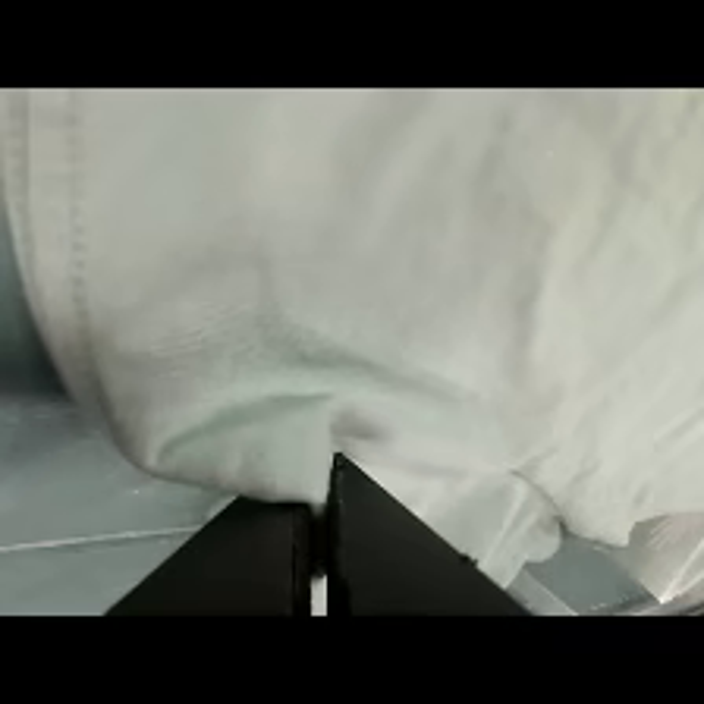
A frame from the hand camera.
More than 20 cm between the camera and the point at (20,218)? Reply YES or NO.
NO
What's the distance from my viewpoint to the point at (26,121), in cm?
Depth: 10.6 cm.
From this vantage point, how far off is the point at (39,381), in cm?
That's 13.4 cm.
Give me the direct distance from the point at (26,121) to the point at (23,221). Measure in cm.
That's roughly 1.5 cm.
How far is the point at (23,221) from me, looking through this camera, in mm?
113 mm or so.
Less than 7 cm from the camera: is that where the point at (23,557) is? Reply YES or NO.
NO
